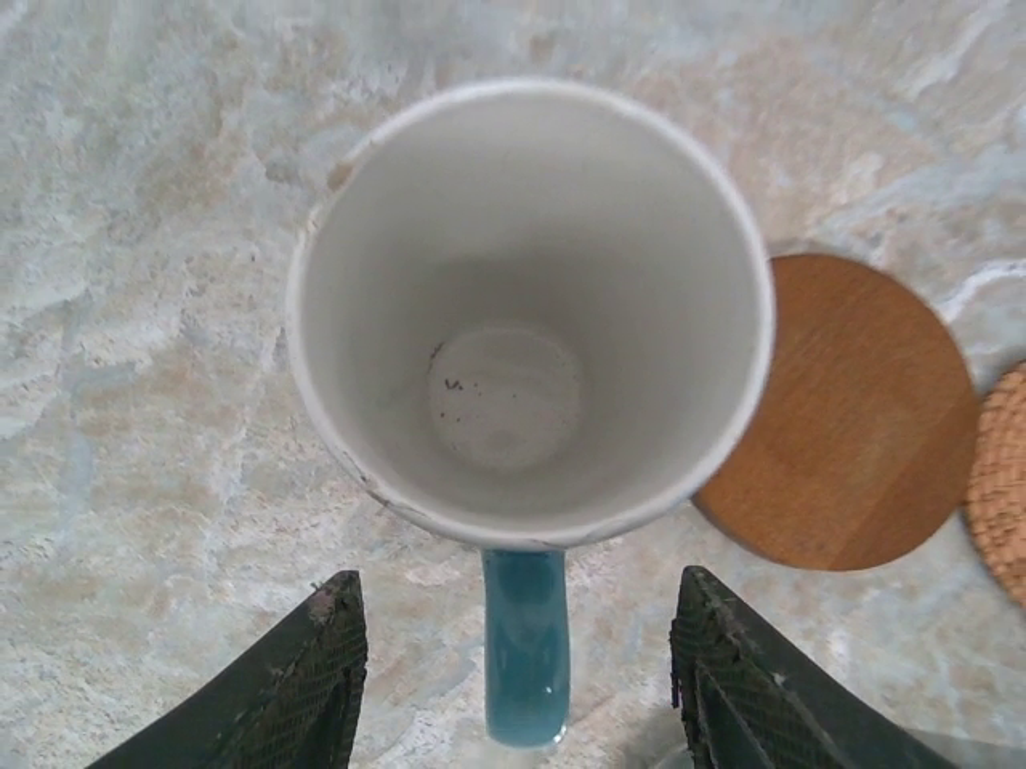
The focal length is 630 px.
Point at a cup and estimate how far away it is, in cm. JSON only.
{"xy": [529, 313], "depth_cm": 19.5}
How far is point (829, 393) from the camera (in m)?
0.213
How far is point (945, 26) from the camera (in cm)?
25.7
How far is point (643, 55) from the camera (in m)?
0.246
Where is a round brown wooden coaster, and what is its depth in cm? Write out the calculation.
Position in the image: (850, 465)
Edge pixels: (808, 567), (899, 284)
Size in pixels = √((899 - 808)² + (567 - 284)²) = 297 px
True size ≈ 10.5 cm
Depth = focal length · true size / size in pixels = 630 · 10.5 / 297 = 22.3 cm
